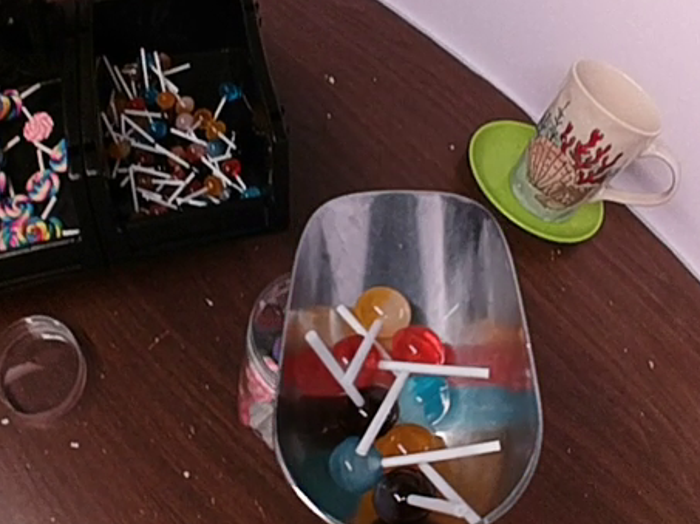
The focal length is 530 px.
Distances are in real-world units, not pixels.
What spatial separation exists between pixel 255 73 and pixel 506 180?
0.271 m

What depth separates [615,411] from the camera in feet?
1.245

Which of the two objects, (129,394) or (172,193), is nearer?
(129,394)

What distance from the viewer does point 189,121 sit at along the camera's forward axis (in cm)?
35.9

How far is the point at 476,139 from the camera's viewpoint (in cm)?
48.7

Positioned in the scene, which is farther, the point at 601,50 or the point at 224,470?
the point at 601,50

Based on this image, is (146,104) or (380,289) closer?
(380,289)

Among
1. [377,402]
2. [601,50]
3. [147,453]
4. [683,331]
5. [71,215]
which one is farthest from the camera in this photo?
[601,50]

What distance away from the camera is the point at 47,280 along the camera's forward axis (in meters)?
0.299

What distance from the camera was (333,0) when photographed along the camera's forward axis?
1.974 feet

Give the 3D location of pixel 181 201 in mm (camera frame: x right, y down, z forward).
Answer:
(-113, -41, 339)

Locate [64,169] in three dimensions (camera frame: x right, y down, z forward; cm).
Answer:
(-20.2, -6.6, 33.0)

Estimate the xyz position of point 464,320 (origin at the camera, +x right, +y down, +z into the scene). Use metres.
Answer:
(0.032, 0.017, 0.146)

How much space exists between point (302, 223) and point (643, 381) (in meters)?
0.325

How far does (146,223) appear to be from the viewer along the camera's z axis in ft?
0.986

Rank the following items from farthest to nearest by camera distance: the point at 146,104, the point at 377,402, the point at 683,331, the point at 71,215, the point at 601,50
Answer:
the point at 601,50 > the point at 683,331 > the point at 146,104 > the point at 71,215 > the point at 377,402

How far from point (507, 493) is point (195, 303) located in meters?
0.286

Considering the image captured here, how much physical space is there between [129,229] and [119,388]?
0.099 m

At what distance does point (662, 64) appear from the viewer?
1.445 feet

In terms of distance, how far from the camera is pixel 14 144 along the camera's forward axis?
0.326 metres

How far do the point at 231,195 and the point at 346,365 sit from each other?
245 millimetres

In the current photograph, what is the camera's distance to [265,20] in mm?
545

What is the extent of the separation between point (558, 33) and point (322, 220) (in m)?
0.488
